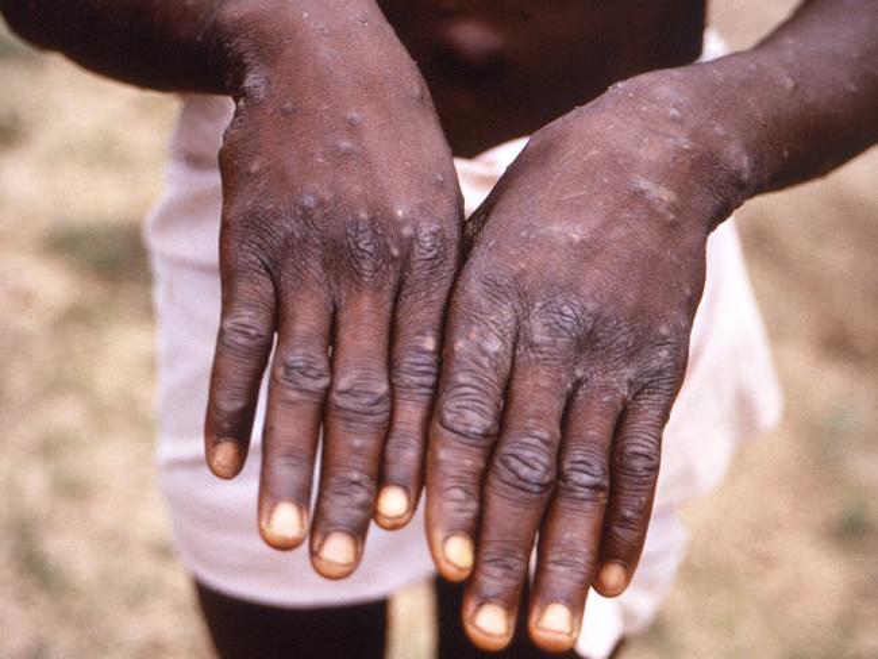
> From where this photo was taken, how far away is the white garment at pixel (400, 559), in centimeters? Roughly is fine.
67 centimeters
